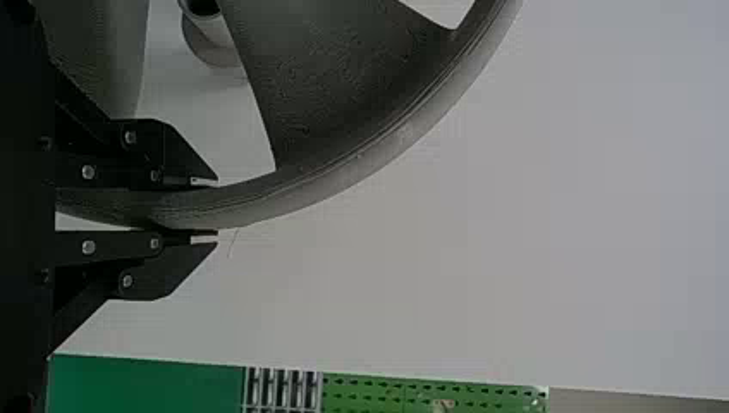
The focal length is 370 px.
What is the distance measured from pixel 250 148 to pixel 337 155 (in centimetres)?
25.4

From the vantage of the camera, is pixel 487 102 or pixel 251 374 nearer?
pixel 487 102

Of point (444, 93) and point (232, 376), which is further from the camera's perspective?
point (232, 376)

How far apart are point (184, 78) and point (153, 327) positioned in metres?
0.238

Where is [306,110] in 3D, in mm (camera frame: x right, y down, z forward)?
(-23, -38, 142)

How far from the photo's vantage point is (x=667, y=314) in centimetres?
35.9

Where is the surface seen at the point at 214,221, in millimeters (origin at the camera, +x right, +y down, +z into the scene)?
(-52, 4, 128)

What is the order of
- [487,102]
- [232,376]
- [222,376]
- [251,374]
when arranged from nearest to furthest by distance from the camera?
1. [487,102]
2. [222,376]
3. [232,376]
4. [251,374]

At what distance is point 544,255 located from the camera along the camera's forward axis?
1.164ft

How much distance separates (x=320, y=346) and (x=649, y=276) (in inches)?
12.81

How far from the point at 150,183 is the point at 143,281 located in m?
0.031

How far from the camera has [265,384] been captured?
104.9 cm

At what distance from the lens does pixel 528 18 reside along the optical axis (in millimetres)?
348

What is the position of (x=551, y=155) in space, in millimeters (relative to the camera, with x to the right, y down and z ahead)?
(176, -52, 352)

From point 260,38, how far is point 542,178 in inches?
11.82

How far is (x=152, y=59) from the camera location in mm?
345

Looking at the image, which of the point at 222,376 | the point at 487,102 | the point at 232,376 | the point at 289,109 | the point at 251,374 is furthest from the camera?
the point at 251,374

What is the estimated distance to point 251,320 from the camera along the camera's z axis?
351 mm

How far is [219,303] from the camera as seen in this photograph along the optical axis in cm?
35.0

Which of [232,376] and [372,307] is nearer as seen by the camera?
[372,307]

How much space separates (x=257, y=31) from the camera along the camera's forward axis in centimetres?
13.7

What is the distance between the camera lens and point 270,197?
12.2cm

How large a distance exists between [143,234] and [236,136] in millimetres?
255
